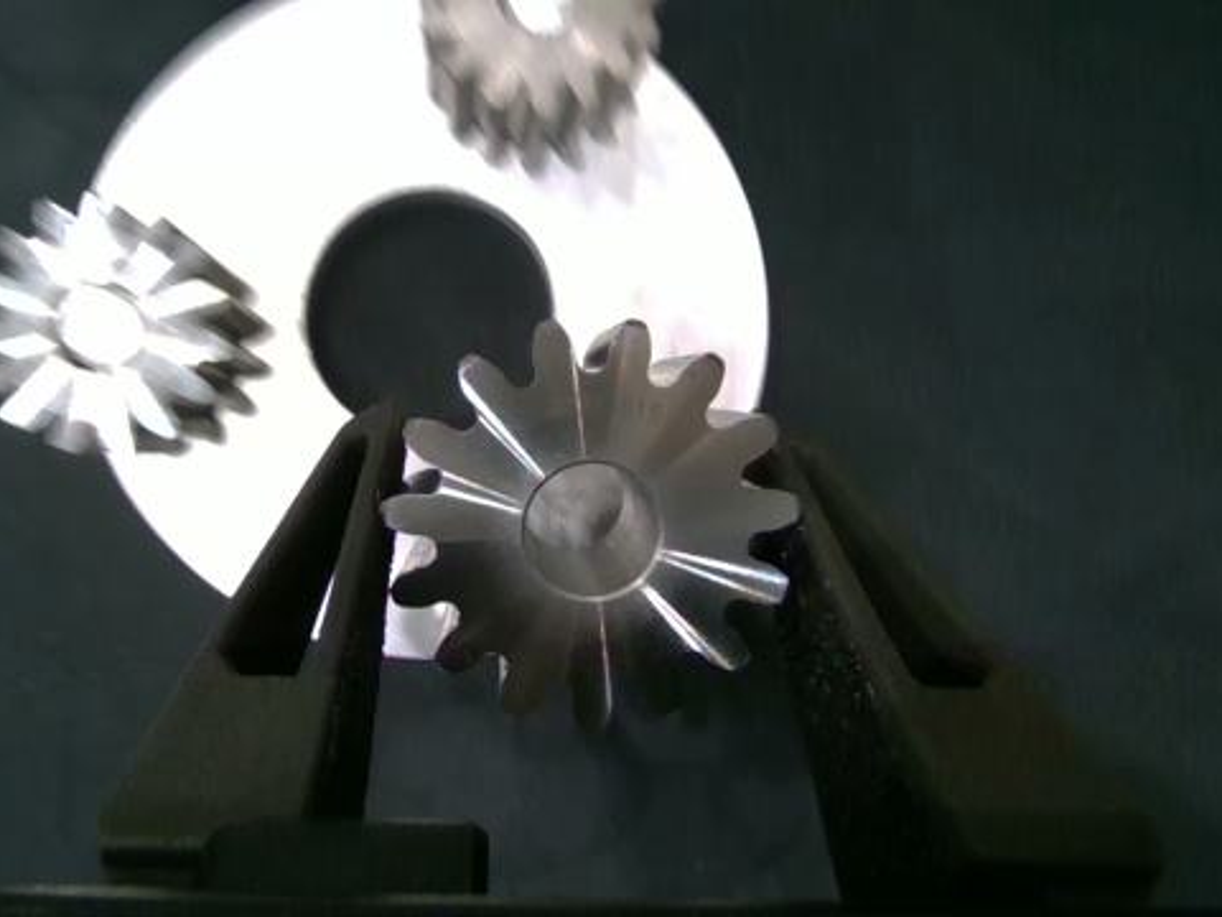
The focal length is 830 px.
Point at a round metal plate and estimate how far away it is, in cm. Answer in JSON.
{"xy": [286, 128], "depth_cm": 16.4}
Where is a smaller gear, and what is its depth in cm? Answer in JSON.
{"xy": [115, 329], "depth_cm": 13.2}
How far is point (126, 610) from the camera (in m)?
0.168
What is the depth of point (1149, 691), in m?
0.182
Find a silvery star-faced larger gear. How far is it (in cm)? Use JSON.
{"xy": [586, 508], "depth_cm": 9.8}
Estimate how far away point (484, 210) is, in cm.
17.0
